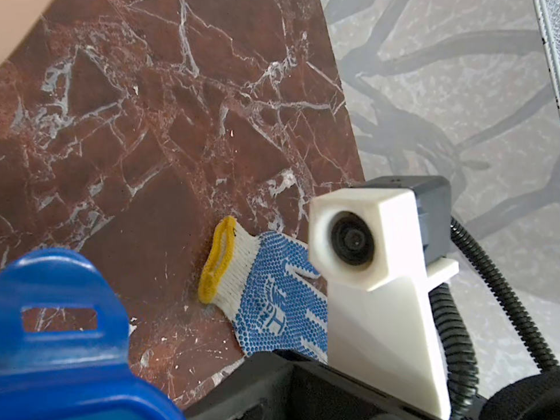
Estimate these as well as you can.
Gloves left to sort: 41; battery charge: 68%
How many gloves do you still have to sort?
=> I have 41 gloves left to sort.
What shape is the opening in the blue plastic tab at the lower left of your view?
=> It is a roughly rectangular slot.
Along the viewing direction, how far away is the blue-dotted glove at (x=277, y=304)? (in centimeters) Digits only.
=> 36.0
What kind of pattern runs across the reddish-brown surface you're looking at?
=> Pale, marble-like veins
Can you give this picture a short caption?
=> Work glove on a marbled surface
